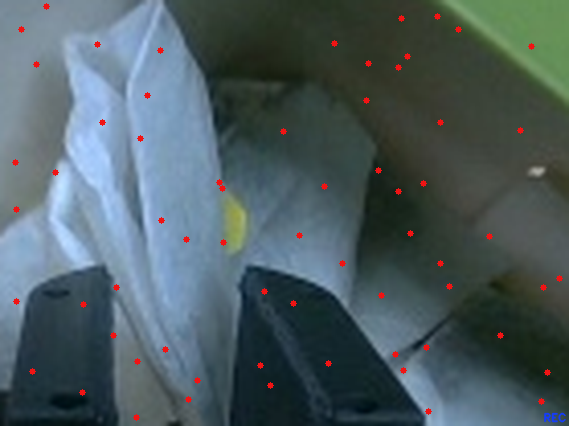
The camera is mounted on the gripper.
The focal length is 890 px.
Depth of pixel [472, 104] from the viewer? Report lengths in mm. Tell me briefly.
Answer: Pixel [472, 104] sits about 161 millimeters away.
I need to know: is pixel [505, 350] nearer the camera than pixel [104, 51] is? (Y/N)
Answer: N
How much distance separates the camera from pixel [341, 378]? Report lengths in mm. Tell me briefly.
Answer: The camera is 81 millimeters from pixel [341, 378].
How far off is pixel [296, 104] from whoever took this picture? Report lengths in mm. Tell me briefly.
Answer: Maybe 157 millimeters.
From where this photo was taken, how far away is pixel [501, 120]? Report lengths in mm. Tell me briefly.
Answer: Estimated at 160 millimeters.
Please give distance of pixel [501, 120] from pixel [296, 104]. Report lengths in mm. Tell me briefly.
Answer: Straight line: 33 millimeters.
